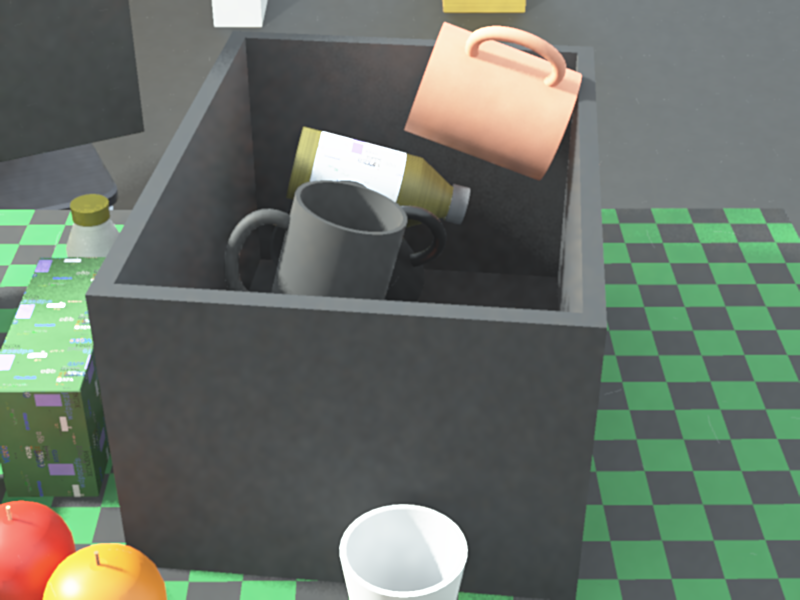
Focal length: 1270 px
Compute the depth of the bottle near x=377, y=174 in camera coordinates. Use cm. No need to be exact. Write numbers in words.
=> Ninety-eight centimetres.
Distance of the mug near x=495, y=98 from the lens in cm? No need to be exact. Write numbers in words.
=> Ninety-five centimetres.
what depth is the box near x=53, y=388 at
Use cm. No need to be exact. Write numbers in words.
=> Eighty-six centimetres.
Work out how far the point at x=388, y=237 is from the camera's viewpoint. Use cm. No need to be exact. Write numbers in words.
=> Eighty-three centimetres.
